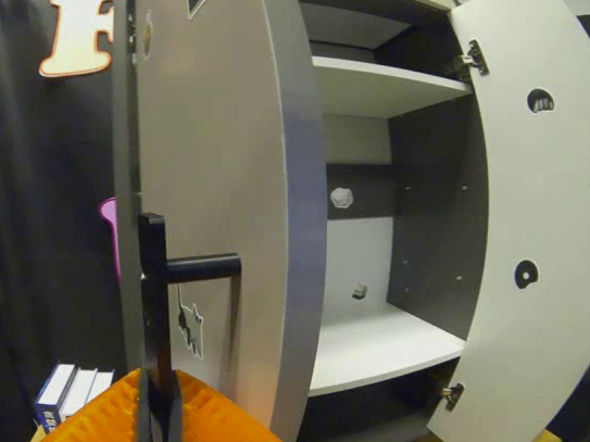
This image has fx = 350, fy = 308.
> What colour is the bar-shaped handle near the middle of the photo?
The handle is black.
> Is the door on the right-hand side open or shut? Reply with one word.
Open
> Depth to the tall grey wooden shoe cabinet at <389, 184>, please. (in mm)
748
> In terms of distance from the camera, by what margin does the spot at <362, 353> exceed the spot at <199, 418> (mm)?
437
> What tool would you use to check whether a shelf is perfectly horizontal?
A spirit level
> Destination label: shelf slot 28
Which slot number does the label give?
The label gives slot 28.
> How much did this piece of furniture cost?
I can't tell what it cost from a photo.
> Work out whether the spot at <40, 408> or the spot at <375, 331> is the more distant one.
spot at <375, 331>
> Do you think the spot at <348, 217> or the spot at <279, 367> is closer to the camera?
spot at <279, 367>
